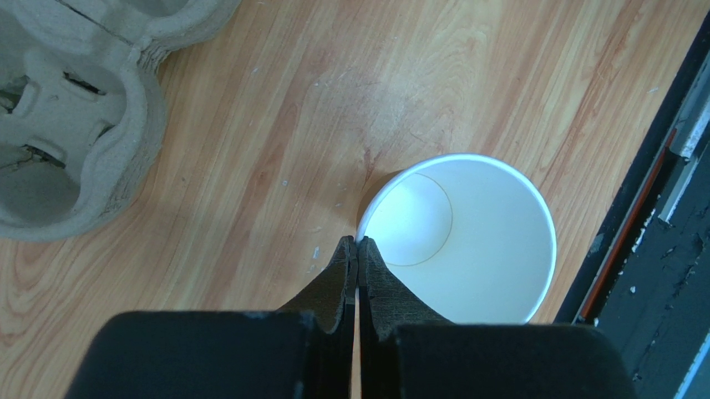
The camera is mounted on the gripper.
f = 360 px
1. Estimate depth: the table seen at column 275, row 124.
23.9 cm
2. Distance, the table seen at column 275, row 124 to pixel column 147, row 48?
8.8 cm
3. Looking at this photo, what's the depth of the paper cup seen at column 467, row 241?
20.2 cm
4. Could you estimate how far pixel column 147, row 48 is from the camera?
16.5 cm
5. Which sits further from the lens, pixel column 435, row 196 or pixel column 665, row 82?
Pixel column 665, row 82
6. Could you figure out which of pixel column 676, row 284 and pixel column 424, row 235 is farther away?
Pixel column 676, row 284
